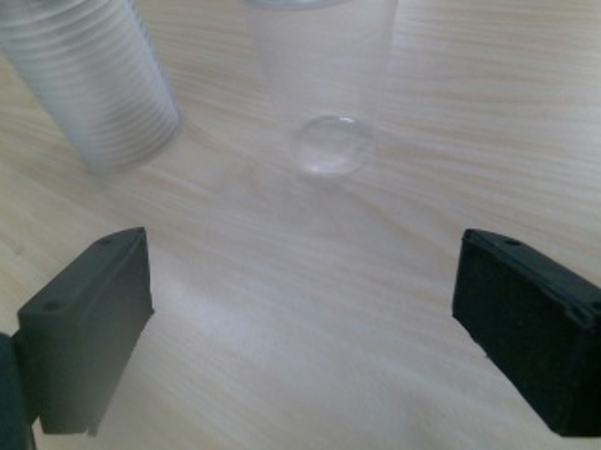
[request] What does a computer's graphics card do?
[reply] Renders images for display
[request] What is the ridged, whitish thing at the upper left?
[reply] It looks like a stack of clear plastic cups.
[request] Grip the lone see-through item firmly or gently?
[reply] Gently
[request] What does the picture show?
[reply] A clear plastic cup and a stack of similar cups stand on a pale wood-grain surface, with two dark gripper fingers at the sides.
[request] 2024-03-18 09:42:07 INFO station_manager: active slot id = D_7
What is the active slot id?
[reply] The active slot id is D_7.
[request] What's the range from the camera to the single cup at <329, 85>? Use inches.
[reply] Depth: 7 in.
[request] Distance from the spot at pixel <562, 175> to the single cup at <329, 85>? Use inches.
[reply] They're about 5 in apart.
